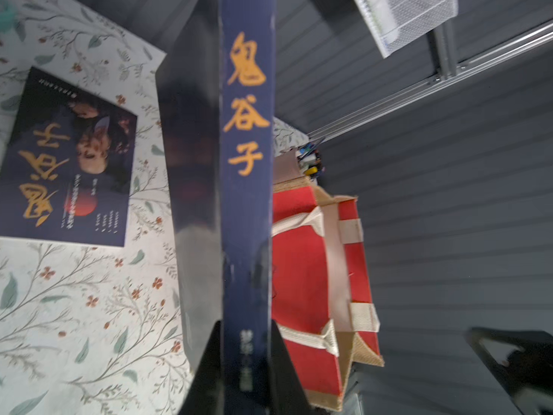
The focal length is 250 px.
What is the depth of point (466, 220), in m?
0.658
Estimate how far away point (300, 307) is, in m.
0.304
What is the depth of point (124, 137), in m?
0.408
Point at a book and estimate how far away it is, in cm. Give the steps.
Pixel: (60, 195)
Opposite edges: (53, 241), (71, 84)
Apparent size = √((71 - 53)² + (241 - 84)²) = 158 px
True size ≈ 20.8 cm
Depth = focal length × true size / apparent size = 250 × 20.8 / 158 = 32.9 cm
